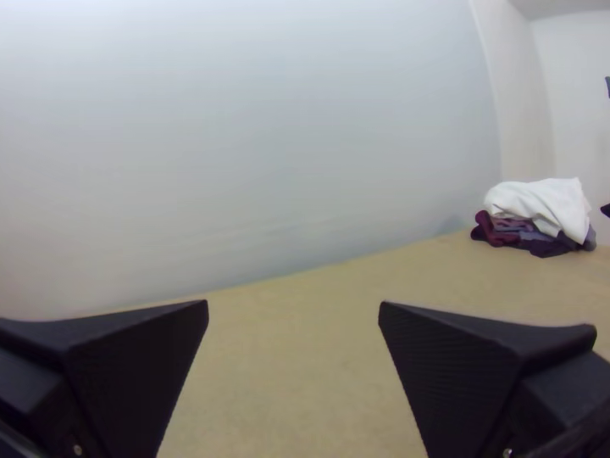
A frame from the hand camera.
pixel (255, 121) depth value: 22.4 in
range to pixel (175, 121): 19.6 in
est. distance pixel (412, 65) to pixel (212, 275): 31.1 in
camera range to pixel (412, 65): 28.8 in
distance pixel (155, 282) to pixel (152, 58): 17.8 in
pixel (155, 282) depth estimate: 20.6 in
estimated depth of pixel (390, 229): 30.4 in
